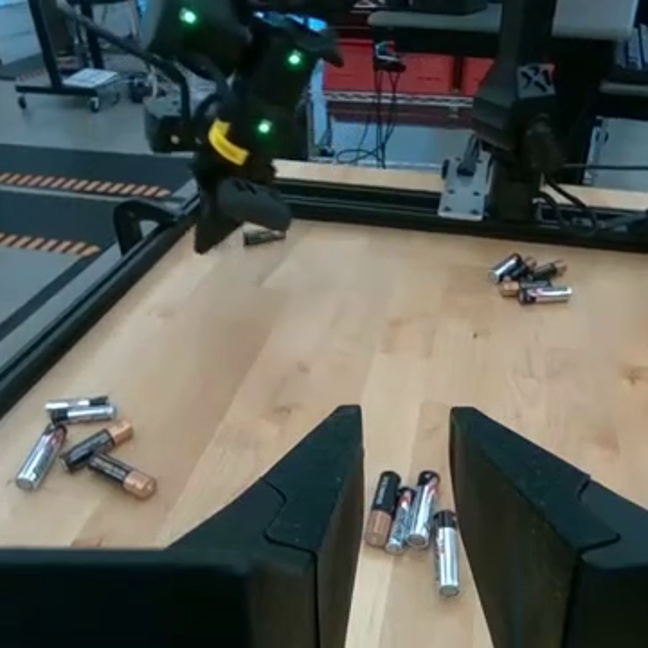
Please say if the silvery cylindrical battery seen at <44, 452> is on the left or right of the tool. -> Left
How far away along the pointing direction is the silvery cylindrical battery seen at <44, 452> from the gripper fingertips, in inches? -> Approx. 9.4 inches
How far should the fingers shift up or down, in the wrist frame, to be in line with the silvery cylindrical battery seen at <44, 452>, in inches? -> Down 6.0 inches
